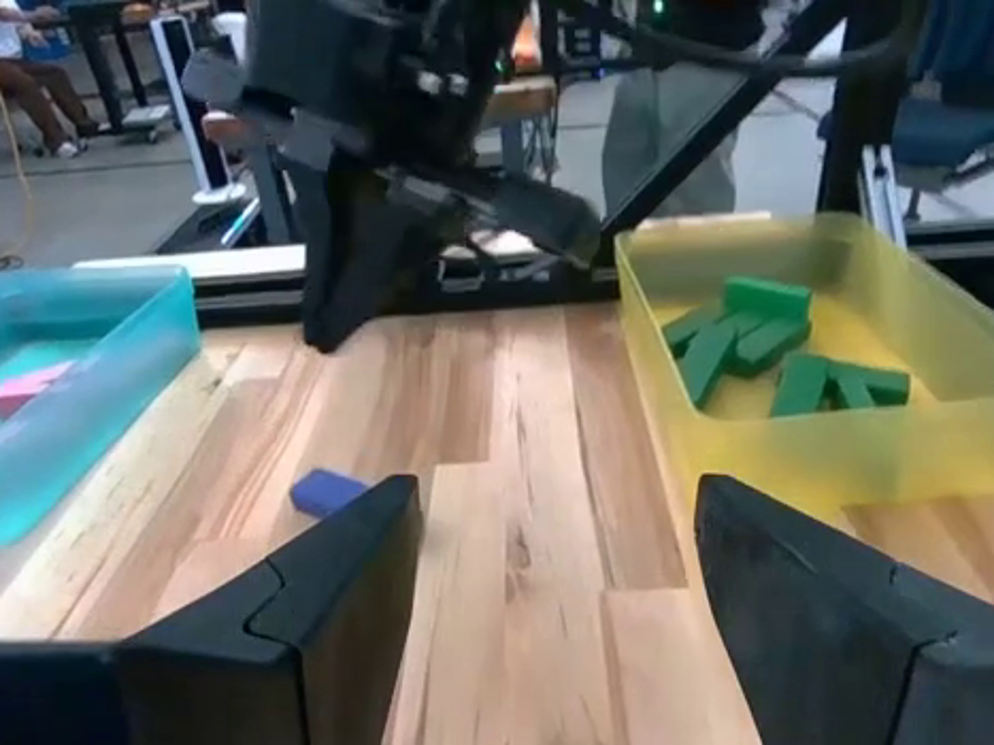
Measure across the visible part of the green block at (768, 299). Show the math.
Real size ≈ 6.3 cm
Edges: (723, 292), (809, 306)
Size in pixels = √((809 - 723)² + (306 - 292)²) = 87 px
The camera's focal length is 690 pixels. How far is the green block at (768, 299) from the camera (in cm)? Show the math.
Depth = focal length · real size / size in pixels = 690 · 6.3 / 87 = 50.0 cm
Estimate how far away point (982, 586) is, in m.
0.312
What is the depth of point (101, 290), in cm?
57.5
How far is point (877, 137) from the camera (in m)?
0.510
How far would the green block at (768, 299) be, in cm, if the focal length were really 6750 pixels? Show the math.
Depth = focal length · real size / size in pixels = 6750 · 6.3 / 87 = 488.8 cm
